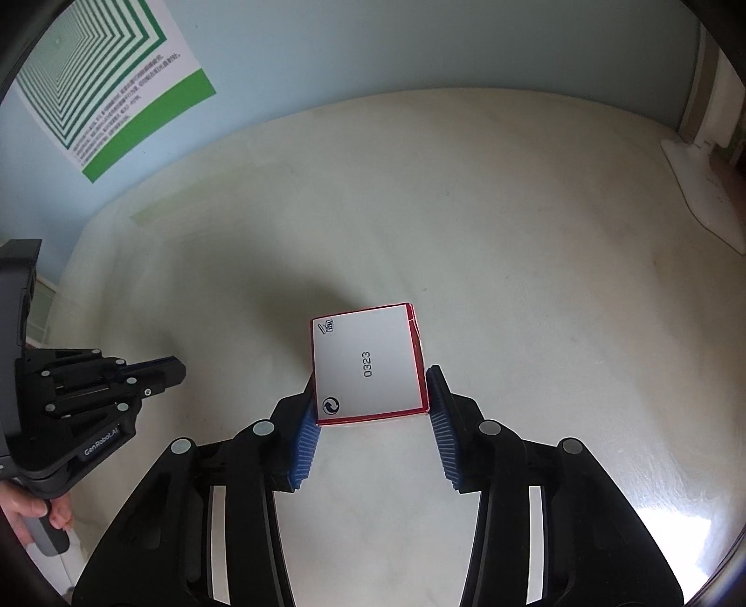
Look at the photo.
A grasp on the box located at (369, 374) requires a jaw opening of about 1.5 in.
